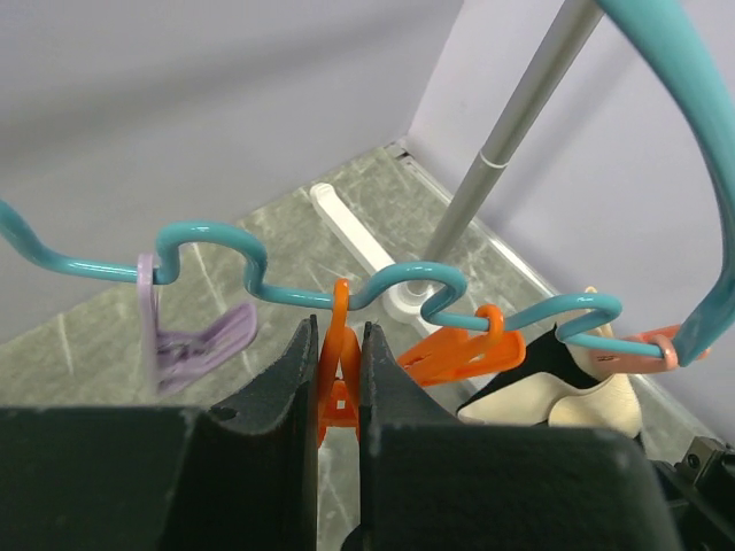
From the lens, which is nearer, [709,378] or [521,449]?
[521,449]

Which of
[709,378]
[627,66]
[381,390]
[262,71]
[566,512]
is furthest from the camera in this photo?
[709,378]

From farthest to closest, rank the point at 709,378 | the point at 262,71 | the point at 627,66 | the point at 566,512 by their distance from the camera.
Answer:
the point at 709,378 > the point at 627,66 > the point at 262,71 > the point at 566,512

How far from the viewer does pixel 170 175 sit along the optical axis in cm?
41.8

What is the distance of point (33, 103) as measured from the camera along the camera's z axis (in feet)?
0.939

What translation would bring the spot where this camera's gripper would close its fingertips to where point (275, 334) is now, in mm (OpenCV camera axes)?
(-92, 43, 338)

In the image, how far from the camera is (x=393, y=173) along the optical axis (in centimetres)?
66.7

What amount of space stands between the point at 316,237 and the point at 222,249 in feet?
0.380

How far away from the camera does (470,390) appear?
0.508 metres

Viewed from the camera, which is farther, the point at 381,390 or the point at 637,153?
the point at 637,153

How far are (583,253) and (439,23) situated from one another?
14.13 inches

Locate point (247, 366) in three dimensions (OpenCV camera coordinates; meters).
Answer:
(-0.122, 0.091, 0.461)

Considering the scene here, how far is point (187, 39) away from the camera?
1.085 feet

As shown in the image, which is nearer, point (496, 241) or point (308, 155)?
point (308, 155)

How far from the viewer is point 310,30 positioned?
41.4 cm

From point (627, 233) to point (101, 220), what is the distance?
591 millimetres

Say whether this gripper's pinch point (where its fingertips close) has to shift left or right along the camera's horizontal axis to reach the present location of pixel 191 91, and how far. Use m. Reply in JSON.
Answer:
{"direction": "left", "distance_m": 0.138}

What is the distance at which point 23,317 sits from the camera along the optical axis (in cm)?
40.7

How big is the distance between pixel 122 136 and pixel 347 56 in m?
0.248

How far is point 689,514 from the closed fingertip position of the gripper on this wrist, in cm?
15.7

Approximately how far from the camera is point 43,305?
415mm

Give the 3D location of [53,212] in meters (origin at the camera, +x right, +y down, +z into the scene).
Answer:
(-0.250, -0.052, 0.355)

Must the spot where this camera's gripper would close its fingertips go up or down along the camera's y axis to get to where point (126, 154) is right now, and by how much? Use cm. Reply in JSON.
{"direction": "up", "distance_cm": 12.0}

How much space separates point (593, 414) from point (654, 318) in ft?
1.456

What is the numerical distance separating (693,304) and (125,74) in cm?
64.7

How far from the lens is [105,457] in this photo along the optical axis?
3.2 centimetres

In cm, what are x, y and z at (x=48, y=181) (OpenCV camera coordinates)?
(-23.8, -7.2, 33.3)
